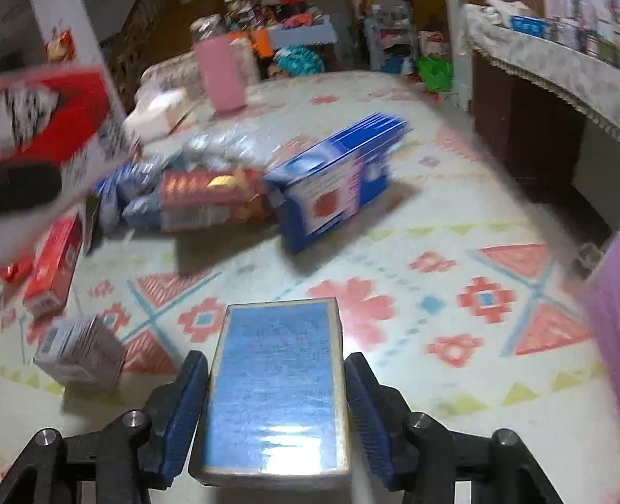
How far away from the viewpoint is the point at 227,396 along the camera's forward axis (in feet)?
0.316

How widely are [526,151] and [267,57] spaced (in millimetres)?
2184

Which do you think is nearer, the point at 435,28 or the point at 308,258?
the point at 308,258

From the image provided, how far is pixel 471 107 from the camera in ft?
7.722

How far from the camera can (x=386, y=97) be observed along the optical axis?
1.478 feet

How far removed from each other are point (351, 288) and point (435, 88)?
311.2cm

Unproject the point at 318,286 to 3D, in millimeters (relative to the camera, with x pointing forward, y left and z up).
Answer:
(184, -5, -20)

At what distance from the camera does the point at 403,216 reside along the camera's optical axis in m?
0.221

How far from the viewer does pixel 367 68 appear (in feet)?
12.040

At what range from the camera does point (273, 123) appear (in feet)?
1.363

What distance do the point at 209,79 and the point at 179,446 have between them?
0.568 metres

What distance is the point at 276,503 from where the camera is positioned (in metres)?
0.098

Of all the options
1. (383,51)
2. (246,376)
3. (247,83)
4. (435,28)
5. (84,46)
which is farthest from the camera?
(383,51)

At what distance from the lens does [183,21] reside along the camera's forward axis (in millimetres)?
3107

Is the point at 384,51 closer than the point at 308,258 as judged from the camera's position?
No

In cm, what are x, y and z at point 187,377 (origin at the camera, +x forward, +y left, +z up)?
(8.6, 3.7, -3.8)

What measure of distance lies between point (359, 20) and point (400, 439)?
193.91 inches

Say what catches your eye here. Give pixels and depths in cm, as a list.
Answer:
- small grey box [80,353]: 12.9 cm
- red packet [208,189]: 21.5 cm
- flat blue box [277,384]: 10.1 cm
- tall blue carton [331,184]: 20.3 cm
- red box [55,261]: 21.8 cm
